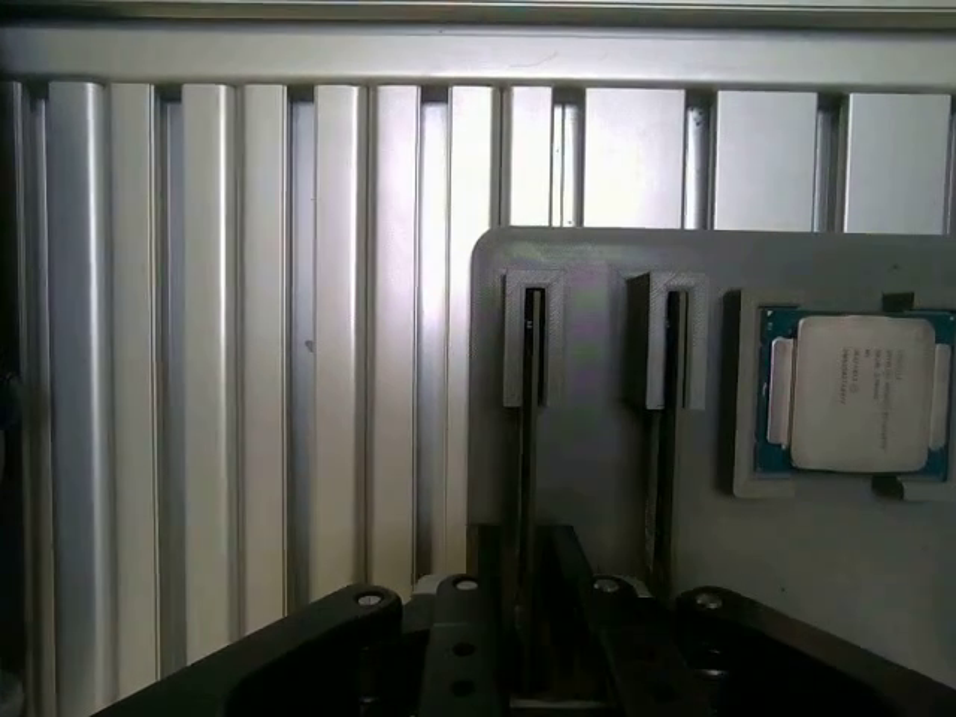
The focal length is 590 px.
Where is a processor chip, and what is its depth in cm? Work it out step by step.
Position in the image: (861, 366)
Opposite edges: (858, 471), (866, 316)
Size in pixels = √((866 − 858)² + (471 − 316)²) = 155 px
Real size ≈ 4.2 cm
Depth = focal length × real size / size in pixels = 590 × 4.2 / 155 = 16.0 cm
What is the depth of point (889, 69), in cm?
17.3
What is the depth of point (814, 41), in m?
0.174
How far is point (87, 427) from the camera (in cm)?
17.9
